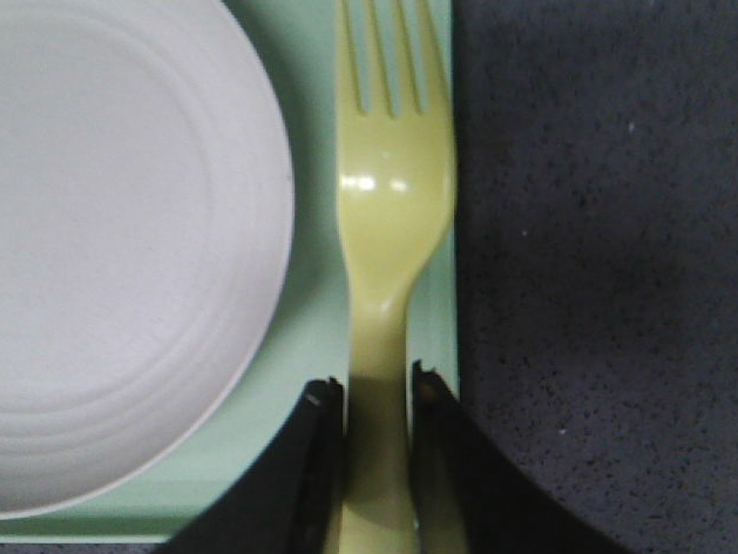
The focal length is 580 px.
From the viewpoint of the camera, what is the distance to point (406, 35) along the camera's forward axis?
12.1 cm

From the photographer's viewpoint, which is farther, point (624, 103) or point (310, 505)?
point (624, 103)

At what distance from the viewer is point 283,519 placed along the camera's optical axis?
6.9 cm

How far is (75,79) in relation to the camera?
8.88 inches

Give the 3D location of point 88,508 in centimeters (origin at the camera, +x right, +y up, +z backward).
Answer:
(-11.2, -9.3, -23.4)

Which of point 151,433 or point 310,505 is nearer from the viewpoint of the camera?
point 310,505

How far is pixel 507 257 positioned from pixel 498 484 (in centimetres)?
15.7

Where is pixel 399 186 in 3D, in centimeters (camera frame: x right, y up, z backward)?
(0.6, 1.9, -11.8)

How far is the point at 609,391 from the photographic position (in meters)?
0.225

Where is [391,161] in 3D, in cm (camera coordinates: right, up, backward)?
(0.5, 2.4, -11.9)

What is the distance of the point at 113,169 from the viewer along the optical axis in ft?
0.743

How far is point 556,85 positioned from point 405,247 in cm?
14.0

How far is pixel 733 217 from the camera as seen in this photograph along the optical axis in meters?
0.221

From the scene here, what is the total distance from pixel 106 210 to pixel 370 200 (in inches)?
5.93

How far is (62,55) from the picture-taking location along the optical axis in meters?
0.225

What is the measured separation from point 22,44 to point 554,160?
212mm

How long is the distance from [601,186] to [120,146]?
0.613ft

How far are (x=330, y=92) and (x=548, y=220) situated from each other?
3.84 inches

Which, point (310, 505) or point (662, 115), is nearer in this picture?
point (310, 505)

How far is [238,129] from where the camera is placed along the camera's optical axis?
0.223 m

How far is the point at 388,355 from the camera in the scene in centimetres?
11.4
